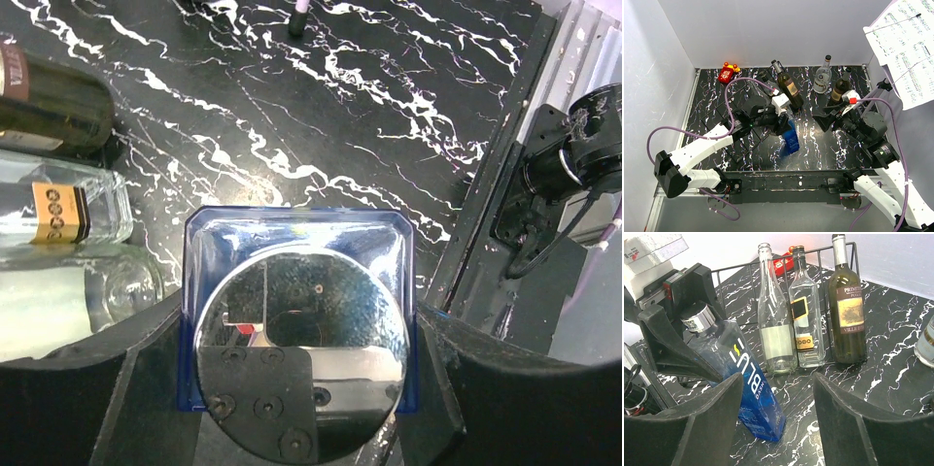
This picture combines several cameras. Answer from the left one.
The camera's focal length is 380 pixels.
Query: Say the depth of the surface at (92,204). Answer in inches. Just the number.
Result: 11.6
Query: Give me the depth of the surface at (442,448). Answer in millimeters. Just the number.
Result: 81
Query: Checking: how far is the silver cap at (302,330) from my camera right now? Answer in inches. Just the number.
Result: 3.5
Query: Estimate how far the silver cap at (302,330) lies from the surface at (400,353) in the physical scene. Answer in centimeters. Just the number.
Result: 2.4
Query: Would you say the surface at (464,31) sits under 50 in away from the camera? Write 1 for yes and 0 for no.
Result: 1
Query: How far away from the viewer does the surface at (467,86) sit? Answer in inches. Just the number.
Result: 18.3
